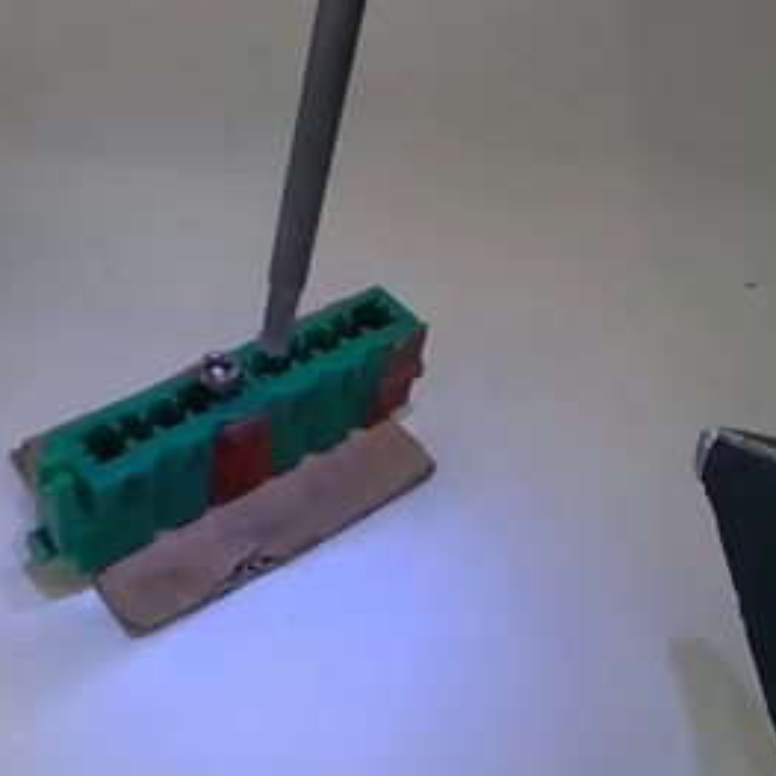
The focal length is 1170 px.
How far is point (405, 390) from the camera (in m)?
0.14
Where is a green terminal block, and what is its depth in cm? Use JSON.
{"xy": [128, 473], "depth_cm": 11.8}
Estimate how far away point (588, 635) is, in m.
0.13
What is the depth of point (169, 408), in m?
0.12
